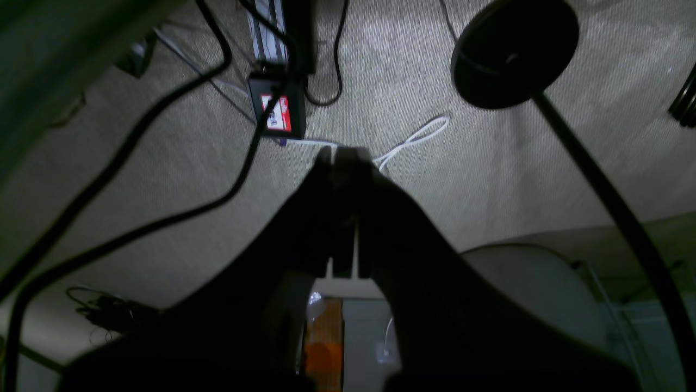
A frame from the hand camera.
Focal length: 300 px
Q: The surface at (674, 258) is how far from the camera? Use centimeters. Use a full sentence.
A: In this image, the depth of the surface at (674, 258) is roughly 119.8 cm.
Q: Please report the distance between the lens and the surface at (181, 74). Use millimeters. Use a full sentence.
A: Relative to the camera, the surface at (181, 74) sits at a depth of 609 mm.
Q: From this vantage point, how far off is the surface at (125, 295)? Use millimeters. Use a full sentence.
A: The surface at (125, 295) has a depth from the camera of 1432 mm.
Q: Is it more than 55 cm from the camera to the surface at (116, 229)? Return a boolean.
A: True
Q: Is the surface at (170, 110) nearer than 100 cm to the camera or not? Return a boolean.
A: True
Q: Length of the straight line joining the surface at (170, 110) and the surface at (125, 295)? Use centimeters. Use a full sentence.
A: The distance separating the surface at (170, 110) and the surface at (125, 295) is roughly 121.8 cm.
